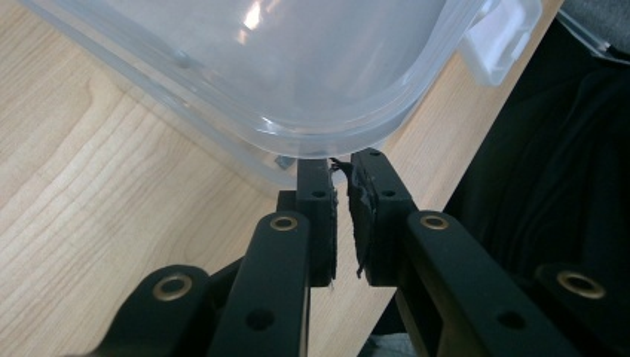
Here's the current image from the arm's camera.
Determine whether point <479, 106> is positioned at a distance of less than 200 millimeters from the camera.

no

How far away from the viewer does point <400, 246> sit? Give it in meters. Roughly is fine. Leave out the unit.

0.08

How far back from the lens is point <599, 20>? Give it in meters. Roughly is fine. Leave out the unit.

1.06

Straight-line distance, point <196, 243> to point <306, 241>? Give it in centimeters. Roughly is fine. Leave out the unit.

16

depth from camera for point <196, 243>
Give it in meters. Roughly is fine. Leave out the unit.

0.21

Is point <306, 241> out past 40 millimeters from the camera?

yes

